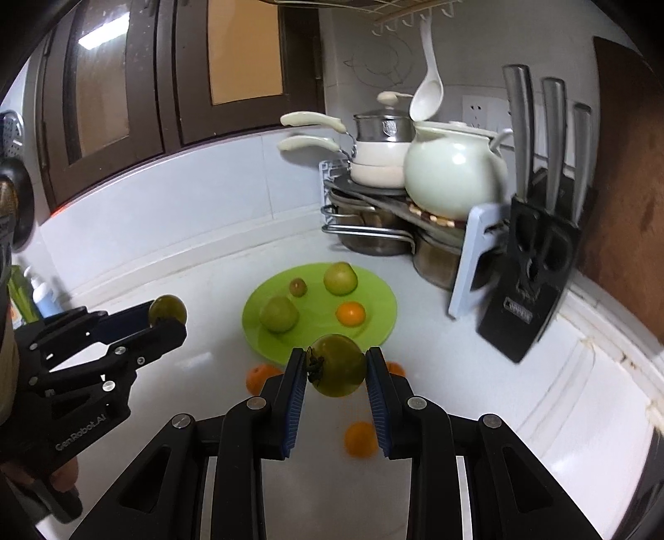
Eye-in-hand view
Which direction, left or right, would you tug the black knife block @ (517, 315) to get it nearer the middle of the image?
Left.

Pushing the black knife block @ (517, 315) from its right side in the image, would it travel toward the edge or the middle of the photo?
The middle.

For the green tomato-like fruit @ (335, 362) and the black knife block @ (517, 315) to be equally far from the camera by moving only the green tomato-like fruit @ (335, 362), should the green tomato-like fruit @ (335, 362) go toward the camera or away from the camera?
Away from the camera.

A rope from the camera is just long enough to reach the green tomato-like fruit @ (335, 362). Would it reach the black knife block @ (517, 315) too?
No.

